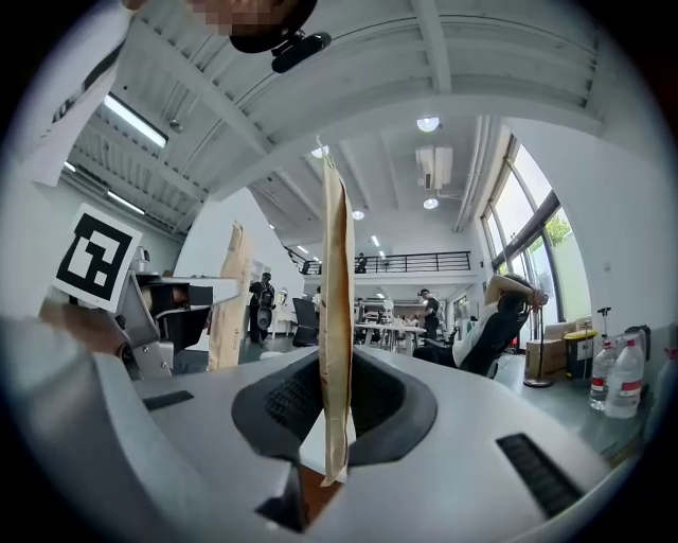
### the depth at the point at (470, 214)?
452 centimetres.

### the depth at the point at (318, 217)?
775 centimetres.

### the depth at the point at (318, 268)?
839 centimetres.

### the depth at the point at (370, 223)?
677 centimetres.

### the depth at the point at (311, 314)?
216 centimetres.

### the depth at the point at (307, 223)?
813 centimetres.

